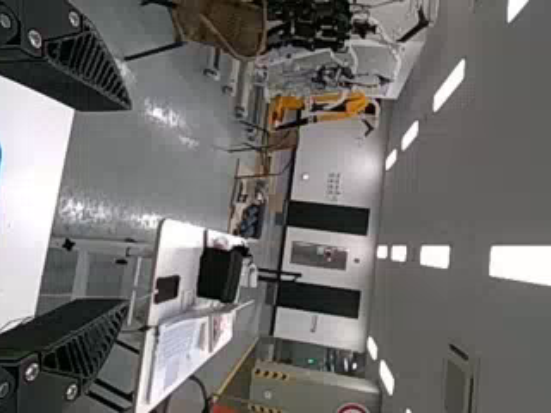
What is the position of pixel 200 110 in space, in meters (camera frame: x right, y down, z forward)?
(-0.656, -0.836, 3.229)

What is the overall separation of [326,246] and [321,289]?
0.990 metres

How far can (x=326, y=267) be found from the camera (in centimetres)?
846.0

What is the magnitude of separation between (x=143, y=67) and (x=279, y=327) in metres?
7.391

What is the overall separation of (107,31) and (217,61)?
151.8cm

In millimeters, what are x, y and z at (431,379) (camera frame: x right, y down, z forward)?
(1869, 2085, 4529)

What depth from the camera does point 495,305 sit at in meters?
3.221

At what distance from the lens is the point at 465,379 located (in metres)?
3.571

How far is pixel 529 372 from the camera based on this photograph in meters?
2.623

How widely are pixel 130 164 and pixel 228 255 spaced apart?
113.3 centimetres

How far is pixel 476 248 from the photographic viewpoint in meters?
3.745

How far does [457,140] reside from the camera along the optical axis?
4.641 m

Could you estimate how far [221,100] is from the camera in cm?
373.4

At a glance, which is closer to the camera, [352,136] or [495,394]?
[495,394]

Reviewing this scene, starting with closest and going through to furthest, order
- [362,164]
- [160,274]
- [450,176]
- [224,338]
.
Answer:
1. [160,274]
2. [224,338]
3. [450,176]
4. [362,164]

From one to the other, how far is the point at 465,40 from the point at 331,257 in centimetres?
506.7

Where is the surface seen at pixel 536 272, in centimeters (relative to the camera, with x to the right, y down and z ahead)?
(182.0, 46.4, 264.9)

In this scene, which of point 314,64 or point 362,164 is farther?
point 362,164

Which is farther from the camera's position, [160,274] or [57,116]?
[160,274]

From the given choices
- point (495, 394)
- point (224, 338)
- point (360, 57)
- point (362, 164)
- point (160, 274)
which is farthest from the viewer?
point (362, 164)

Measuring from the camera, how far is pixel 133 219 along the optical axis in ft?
7.742

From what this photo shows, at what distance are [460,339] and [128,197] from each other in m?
3.518

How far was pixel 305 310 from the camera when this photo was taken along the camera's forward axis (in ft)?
28.022
